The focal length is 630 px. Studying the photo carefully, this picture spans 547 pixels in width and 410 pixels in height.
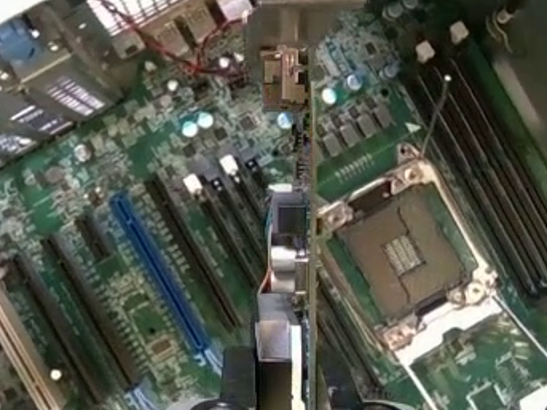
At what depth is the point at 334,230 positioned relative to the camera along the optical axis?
0.328 meters

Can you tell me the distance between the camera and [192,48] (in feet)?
1.055

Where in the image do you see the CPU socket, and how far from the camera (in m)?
(404, 244), 0.334 m

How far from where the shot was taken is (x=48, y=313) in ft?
1.033

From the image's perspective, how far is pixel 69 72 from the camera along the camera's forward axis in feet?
0.757

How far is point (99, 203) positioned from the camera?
32.4cm

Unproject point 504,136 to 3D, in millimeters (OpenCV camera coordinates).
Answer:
(121, -36, 337)

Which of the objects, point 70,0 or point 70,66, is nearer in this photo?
point 70,0

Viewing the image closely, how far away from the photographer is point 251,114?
32.8 cm

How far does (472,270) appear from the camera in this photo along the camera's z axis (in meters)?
0.336

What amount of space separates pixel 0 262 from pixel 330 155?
178 mm

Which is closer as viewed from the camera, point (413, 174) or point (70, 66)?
point (70, 66)

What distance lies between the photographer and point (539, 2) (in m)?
0.274

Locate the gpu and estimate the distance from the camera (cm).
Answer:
(287, 268), 15.3 cm

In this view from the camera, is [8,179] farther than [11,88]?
Yes

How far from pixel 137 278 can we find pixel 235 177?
73mm

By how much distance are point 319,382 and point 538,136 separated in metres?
0.247

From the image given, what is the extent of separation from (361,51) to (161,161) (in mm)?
120

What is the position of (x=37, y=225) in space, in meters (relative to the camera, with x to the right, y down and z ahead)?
(-0.124, 0.011, 0.322)
